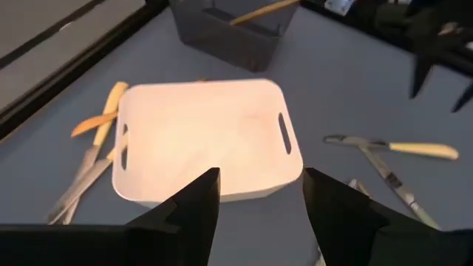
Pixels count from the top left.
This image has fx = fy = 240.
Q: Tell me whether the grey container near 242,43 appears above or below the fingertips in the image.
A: above
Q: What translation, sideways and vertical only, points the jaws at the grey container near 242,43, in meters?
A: 0.006 metres to the left, 0.063 metres up
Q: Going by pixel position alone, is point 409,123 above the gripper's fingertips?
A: yes
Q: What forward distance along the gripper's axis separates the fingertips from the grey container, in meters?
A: 0.312 metres
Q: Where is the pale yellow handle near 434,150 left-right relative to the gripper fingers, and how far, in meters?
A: 0.304 metres to the right
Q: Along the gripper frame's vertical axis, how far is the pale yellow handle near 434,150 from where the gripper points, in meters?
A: 0.097 metres down
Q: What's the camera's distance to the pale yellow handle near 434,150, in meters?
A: 0.382 metres
